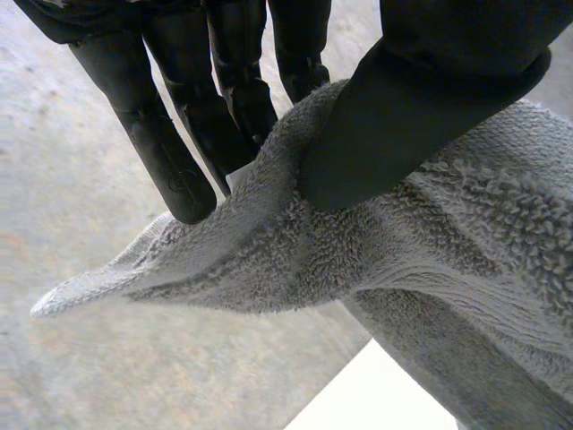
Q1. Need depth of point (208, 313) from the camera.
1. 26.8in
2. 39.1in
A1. 1.

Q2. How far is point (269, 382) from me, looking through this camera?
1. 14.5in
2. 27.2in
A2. 2.

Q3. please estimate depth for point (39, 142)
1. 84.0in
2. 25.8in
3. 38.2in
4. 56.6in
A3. 2.

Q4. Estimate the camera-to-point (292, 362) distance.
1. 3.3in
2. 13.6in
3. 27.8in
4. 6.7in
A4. 3.

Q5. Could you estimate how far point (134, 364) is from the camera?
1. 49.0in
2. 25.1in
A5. 2.

